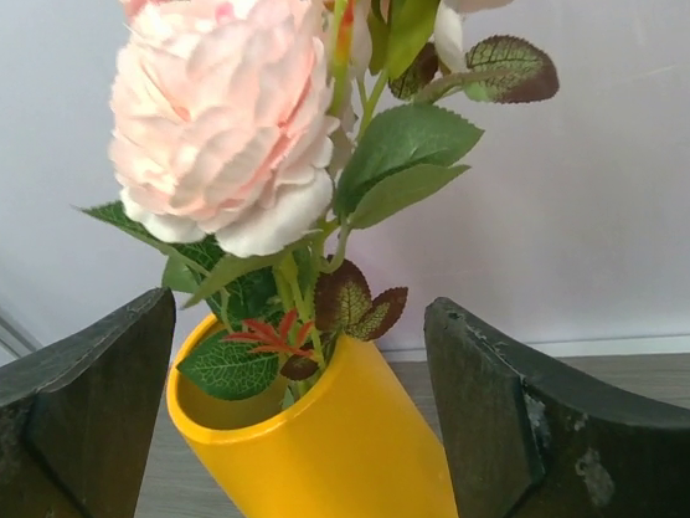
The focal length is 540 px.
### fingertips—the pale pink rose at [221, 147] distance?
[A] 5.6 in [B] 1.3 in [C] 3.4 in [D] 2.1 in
[D]

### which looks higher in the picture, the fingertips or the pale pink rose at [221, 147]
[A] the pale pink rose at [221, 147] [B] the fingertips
[A]

